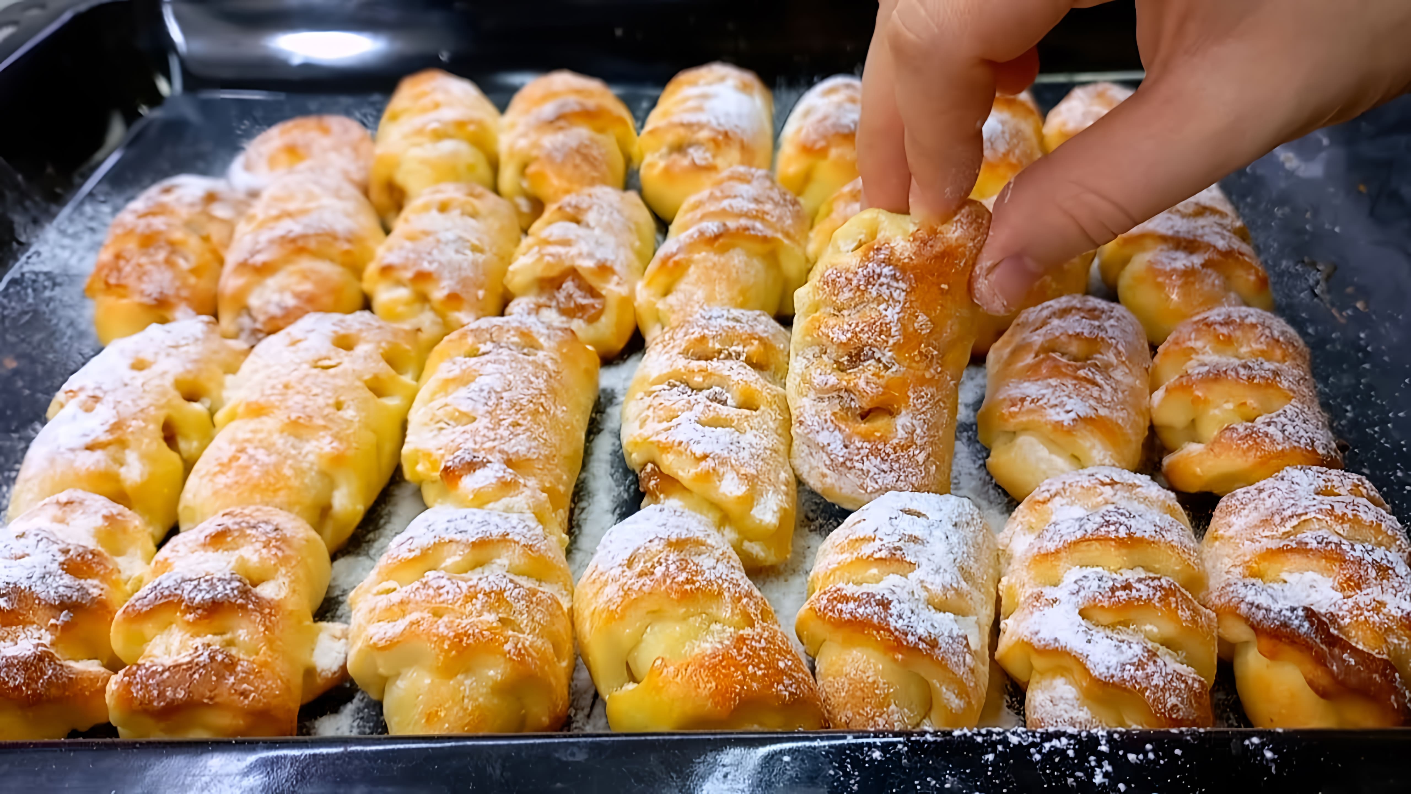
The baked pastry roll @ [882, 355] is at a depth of 34.8 cm.
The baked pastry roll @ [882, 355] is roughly 4.4 cm across.
